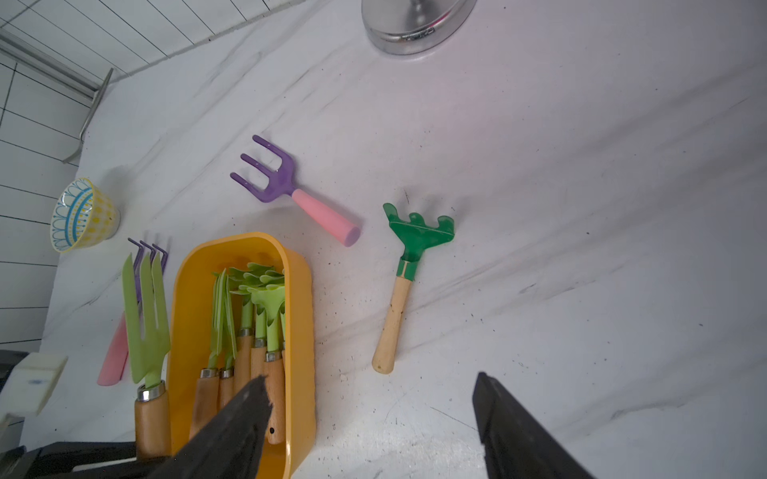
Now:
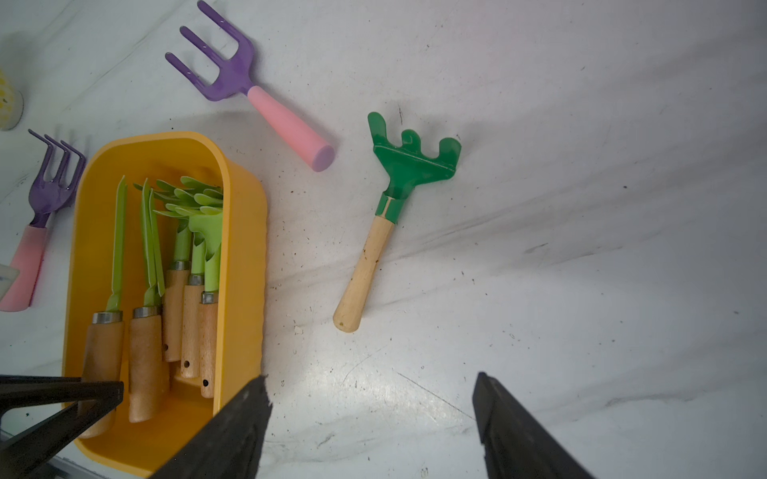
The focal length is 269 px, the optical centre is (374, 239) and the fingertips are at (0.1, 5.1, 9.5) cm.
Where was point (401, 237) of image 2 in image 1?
[419, 290]
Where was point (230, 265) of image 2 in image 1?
[292, 326]
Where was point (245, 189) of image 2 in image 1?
[297, 267]
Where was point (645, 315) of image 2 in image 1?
[626, 335]
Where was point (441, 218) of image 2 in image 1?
[448, 272]
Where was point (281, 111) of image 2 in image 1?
[317, 204]
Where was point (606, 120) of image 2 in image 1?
[563, 184]
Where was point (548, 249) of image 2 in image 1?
[537, 288]
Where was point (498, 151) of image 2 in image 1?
[485, 216]
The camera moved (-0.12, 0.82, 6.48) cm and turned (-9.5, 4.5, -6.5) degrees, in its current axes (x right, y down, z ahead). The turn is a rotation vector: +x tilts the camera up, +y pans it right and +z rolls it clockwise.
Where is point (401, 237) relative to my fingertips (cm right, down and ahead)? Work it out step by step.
In image 1: (419, 290)
Lens distortion: small, but non-square pixels can throw off triangulation
Estimated depth ~ 22.4 cm
Right of the camera = (x - centre x) * depth / focal length = (401 - 374) * 22.4 / 269 = 2.2 cm
Down from the camera = (y - centre y) * depth / focal length = (237 - 239) * 22.4 / 269 = -0.2 cm
From the fingertips = (right, down, depth) - fingertips = (2.2, -0.2, 22.4) - (0.1, 5.1, 9.5) = (2.1, -5.3, 12.9) cm
Would the fingertips close on that exact spot? no
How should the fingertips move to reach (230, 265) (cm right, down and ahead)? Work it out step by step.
In image 1: (292, 326)
Lens distortion: small
Without the rotation = (292, 326) rotated by (9.5, -4.5, 6.5) degrees = (265, 270)
Disparity in x = 265 - 230 = 35 px
Pixels from centre = 265 - 374 = -109 px
Depth = (focal length * move right - pixels from centre * move ahead) / disparity = (269 * (-0.12) - (-109) * 6.48) / 35 = (-32.28 - (-706.32)) / 35 = 674.04 / 35 = 19.3 cm
Right of the camera ~ -10.3 cm
Down from the camera ~ 1.7 cm
From the fingertips = (right, down, depth) - fingertips = (-10.3, 1.7, 19.3) - (0.1, 5.1, 9.5) = (-10.4, -3.4, 9.8) cm
Would the fingertips close on that exact spot? no
